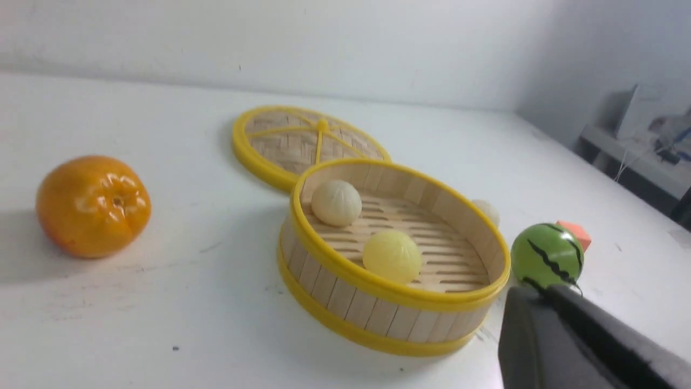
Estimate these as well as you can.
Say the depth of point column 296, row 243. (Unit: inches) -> 16.8 in or so.
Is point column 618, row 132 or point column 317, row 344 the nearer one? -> Point column 317, row 344, by the look of it.
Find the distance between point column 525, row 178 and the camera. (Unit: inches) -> 33.3 in.
